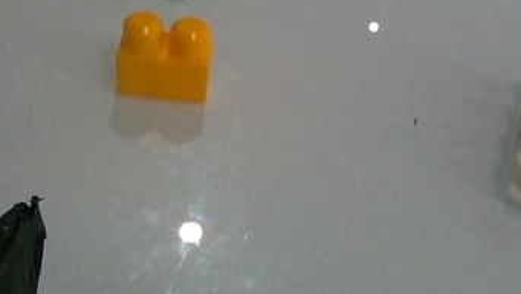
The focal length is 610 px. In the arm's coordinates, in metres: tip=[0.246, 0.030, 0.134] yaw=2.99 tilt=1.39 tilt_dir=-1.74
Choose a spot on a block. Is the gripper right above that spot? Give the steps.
Block: pixel (162, 63)
Spot straight below the gripper: below the picture
Offset right in the picture: about -0.021 m
Offset up in the picture: about 0.247 m
Picture right, in the arm's axes = (cos(yaw), sin(yaw)) = (cos(2.99), sin(2.99)) = (-0.989, 0.151)
Picture up, in the arm's axes = (-sin(yaw), cos(yaw)) = (-0.151, -0.989)
Move = offset right * picture right + offset up * picture up = -0.021 * (-0.989, 0.151) + 0.247 * (-0.151, -0.989) = (-0.017, -0.247) m
Goal = tip + move = (0.246, 0.030) + (-0.017, -0.247) = (0.229, -0.217) m
Length of the move = sqrt((-0.017)^2 + (-0.247)^2) = 0.248 m
Lined up (within 0.02 m)? 0.248 >= 0.02, so no
